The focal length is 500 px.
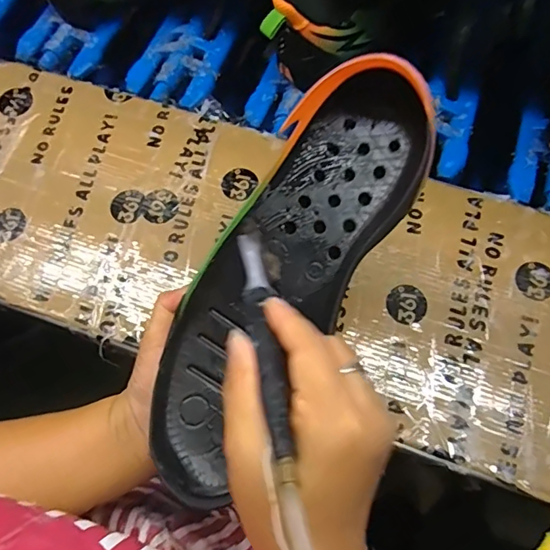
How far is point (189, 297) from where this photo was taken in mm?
316

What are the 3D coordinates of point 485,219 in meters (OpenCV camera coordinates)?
(0.186, -0.049, 0.445)

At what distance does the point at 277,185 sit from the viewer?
0.314 m

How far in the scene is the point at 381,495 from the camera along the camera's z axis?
1.089m

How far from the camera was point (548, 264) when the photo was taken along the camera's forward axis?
16.79 inches

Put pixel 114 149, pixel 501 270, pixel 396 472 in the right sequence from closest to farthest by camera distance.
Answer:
pixel 501 270 → pixel 114 149 → pixel 396 472

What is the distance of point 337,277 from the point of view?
0.297m

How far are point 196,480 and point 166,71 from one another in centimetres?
44.8

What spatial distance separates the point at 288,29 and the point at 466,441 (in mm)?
396

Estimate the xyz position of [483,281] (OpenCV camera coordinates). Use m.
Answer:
(0.176, 0.005, 0.424)

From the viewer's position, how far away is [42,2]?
617mm

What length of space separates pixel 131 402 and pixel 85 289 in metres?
0.143

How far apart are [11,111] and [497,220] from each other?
48.0cm

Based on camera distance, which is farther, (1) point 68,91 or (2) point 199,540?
(1) point 68,91

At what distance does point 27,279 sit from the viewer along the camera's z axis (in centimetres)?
43.6

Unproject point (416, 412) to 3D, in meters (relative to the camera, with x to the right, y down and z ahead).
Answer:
(0.108, 0.105, 0.387)

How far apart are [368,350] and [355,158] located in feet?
0.543

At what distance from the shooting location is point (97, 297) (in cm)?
42.8

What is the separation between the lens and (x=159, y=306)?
338mm

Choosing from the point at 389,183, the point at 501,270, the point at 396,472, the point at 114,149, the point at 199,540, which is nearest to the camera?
the point at 389,183

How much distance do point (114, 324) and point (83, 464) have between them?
131mm

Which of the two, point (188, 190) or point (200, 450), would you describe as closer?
point (200, 450)

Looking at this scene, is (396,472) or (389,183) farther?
(396,472)
